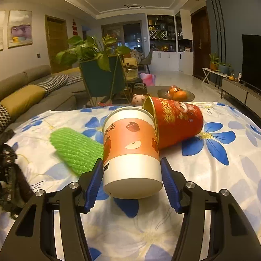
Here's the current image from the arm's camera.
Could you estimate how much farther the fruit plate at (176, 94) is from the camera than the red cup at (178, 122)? 47.6 centimetres
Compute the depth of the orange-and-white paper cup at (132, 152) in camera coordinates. 9.8 centimetres
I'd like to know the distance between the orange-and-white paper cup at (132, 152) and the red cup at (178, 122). 8.2 centimetres
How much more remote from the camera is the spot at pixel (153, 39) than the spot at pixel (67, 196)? 354.6 centimetres
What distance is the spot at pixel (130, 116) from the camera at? 12.5 centimetres
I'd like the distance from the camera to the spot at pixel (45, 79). 151.8 centimetres
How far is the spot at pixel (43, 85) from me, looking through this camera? 134.2 centimetres
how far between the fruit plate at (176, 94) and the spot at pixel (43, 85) 169.9 centimetres
